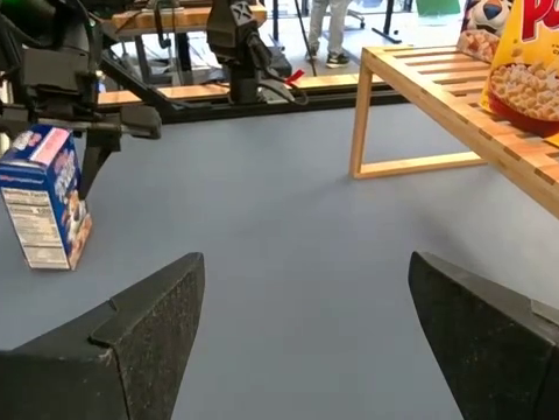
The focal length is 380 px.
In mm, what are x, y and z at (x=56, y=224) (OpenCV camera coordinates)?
(-204, 13, 345)

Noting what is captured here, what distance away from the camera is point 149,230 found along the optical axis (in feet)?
1.424

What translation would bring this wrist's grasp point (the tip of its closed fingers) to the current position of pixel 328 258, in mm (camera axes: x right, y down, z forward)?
(41, 33, 287)

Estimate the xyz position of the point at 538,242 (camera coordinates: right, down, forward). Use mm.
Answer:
(286, 35, 413)

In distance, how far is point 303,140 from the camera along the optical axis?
60.9 centimetres

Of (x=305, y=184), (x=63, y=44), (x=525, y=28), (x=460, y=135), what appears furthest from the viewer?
(x=305, y=184)

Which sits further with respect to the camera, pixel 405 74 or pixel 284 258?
pixel 284 258

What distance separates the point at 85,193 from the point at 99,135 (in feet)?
0.200

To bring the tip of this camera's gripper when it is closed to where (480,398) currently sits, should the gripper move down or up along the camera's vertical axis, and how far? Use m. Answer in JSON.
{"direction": "down", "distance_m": 0.021}

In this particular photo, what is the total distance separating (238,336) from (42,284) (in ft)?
0.672

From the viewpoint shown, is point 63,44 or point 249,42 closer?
point 63,44

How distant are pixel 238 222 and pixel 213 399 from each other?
207 millimetres

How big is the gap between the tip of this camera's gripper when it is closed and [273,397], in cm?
21.1

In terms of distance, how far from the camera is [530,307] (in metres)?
0.071

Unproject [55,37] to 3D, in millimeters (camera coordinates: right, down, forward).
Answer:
(-224, -171, 372)

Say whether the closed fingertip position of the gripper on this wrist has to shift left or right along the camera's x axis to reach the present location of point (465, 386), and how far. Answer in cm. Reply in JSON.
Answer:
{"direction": "right", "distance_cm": 3.0}

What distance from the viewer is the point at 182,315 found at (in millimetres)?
87

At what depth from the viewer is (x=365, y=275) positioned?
37.7 centimetres

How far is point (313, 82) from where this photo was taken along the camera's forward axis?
0.767 metres

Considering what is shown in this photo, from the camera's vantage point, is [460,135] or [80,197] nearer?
[460,135]

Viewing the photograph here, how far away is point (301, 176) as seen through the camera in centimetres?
52.4

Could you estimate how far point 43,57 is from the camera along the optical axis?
12.91 inches

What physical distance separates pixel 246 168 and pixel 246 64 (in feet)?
0.622

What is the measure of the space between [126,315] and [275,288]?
0.303 metres

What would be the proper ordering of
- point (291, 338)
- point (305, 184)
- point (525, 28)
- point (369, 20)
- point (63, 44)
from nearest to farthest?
point (525, 28), point (291, 338), point (63, 44), point (305, 184), point (369, 20)

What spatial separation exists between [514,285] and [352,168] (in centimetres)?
23.6

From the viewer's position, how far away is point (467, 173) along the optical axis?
0.526 metres
